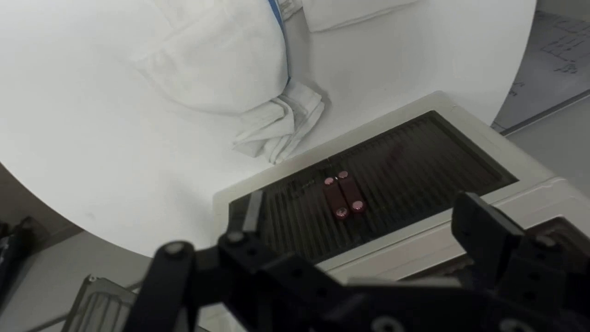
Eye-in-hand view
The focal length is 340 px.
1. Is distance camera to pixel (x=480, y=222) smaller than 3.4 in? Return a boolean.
false
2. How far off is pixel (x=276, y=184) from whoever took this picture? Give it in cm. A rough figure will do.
approx. 63 cm
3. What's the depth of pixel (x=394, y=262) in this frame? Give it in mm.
approx. 404 mm
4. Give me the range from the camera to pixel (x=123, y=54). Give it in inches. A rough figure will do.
approx. 20 in
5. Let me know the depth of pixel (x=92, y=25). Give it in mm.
approx. 478 mm
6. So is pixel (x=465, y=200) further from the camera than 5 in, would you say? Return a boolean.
true
